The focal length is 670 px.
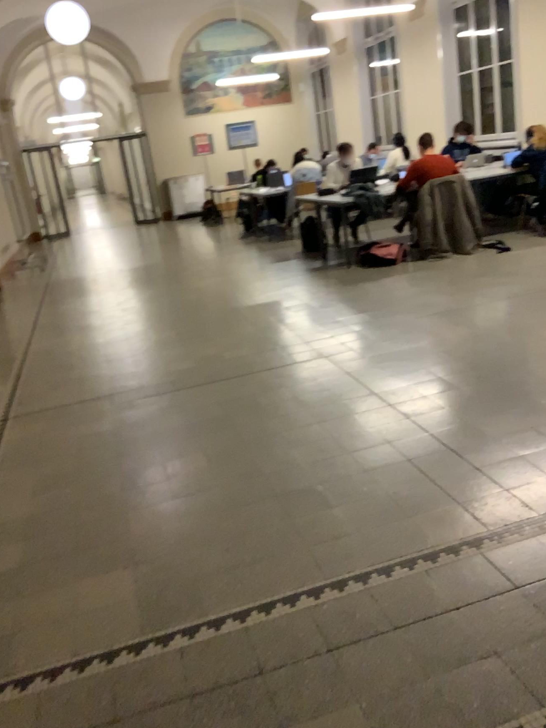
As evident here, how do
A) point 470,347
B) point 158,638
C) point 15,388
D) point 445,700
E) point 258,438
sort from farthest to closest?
1. point 15,388
2. point 470,347
3. point 258,438
4. point 158,638
5. point 445,700

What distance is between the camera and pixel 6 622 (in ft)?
7.23

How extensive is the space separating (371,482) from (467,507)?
16.7 inches

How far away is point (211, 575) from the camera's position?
90.3 inches

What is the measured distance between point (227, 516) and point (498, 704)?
4.17 feet

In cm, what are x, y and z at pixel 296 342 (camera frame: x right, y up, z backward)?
(16, 16, -475)

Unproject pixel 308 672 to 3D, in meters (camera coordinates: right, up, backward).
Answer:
(0.10, -0.83, -1.82)

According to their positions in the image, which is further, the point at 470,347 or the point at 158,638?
the point at 470,347

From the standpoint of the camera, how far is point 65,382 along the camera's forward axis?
15.2 feet

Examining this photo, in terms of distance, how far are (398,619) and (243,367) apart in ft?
8.63

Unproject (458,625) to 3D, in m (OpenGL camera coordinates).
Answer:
(0.52, -0.73, -1.90)

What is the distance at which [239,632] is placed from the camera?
2007 millimetres

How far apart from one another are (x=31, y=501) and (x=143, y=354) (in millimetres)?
2087

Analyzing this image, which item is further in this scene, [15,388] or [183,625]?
[15,388]

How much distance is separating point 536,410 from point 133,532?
1.90 metres

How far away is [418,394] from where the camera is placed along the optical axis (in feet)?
11.6

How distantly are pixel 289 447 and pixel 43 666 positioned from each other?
1.50 meters

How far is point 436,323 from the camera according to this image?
185 inches

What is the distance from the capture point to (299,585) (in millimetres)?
2176

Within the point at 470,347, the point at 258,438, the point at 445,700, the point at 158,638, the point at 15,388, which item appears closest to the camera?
the point at 445,700

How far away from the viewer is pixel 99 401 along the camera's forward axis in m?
4.18

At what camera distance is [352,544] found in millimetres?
2348

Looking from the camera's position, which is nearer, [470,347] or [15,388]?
[470,347]
